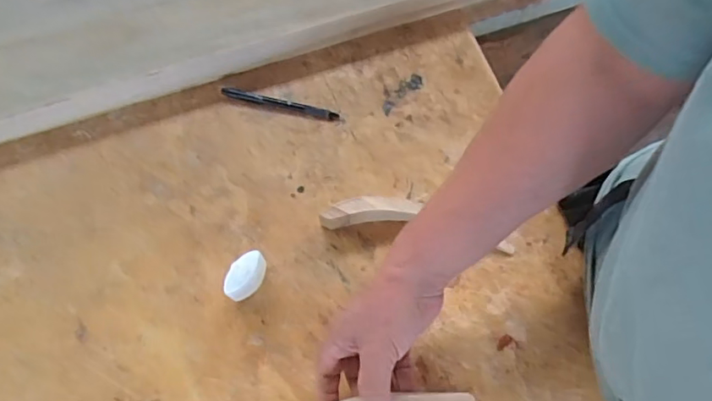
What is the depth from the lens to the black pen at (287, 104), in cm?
62.4
